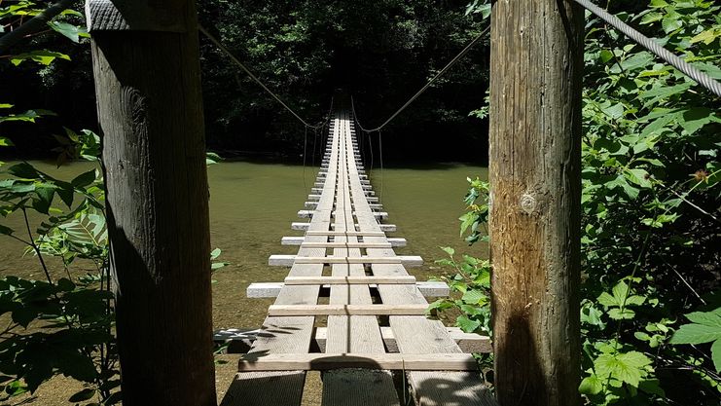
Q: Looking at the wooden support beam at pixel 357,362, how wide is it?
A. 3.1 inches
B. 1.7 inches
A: B. 1.7 inches
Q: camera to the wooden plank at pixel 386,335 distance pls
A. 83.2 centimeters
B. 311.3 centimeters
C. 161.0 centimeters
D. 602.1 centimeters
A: B. 311.3 centimeters
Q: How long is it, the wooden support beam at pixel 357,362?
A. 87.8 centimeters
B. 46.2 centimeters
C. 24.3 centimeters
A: A. 87.8 centimeters
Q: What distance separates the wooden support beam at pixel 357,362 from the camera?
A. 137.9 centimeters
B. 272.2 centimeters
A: B. 272.2 centimeters
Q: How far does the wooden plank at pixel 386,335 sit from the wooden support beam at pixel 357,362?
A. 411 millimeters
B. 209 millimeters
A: A. 411 millimeters
